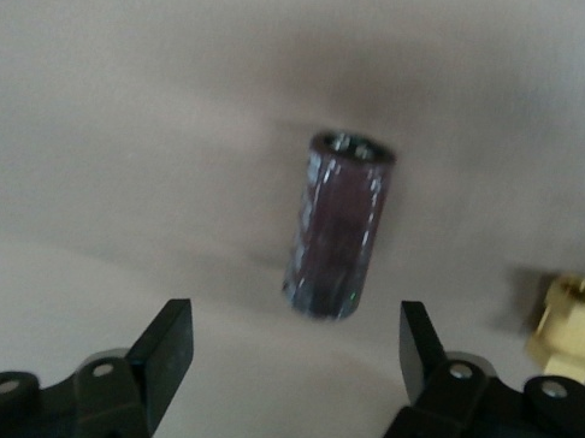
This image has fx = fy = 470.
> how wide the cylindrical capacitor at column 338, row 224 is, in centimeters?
approx. 2.7 centimeters
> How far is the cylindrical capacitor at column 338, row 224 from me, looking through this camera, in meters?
approx. 0.158 meters
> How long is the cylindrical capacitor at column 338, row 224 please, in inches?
approx. 2.7 inches
